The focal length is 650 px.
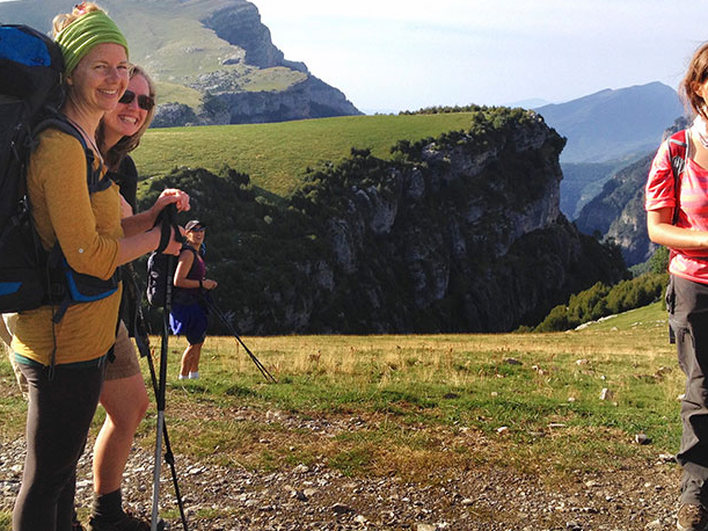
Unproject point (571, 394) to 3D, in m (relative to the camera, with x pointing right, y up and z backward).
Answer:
(3.58, -2.12, -10.75)

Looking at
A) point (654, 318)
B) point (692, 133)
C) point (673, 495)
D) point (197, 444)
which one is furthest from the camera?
point (654, 318)

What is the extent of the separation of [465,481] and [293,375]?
5990 mm

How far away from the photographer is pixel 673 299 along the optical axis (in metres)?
5.01

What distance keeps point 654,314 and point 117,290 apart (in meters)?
44.3

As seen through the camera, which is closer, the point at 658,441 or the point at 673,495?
the point at 673,495

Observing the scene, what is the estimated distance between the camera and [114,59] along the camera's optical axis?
338 centimetres

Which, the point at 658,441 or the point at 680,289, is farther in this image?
the point at 658,441

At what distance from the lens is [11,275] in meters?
3.02

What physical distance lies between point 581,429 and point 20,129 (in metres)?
6.94

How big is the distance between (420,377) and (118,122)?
8630 mm

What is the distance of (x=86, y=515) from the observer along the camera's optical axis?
16.8ft

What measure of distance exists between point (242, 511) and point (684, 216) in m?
4.18

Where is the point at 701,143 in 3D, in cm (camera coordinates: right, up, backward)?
(253, 89, -467)

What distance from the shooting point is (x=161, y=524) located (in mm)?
4910

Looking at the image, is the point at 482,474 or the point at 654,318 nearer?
the point at 482,474

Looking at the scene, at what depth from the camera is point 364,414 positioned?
28.0 feet

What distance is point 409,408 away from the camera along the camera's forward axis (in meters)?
8.87

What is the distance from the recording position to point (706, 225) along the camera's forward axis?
466 centimetres

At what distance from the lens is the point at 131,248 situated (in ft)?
11.2

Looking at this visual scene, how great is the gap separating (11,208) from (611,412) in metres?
8.11

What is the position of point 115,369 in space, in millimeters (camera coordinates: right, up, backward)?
(-1546, -670, -4312)

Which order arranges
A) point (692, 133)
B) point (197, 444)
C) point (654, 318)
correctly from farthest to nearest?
1. point (654, 318)
2. point (197, 444)
3. point (692, 133)
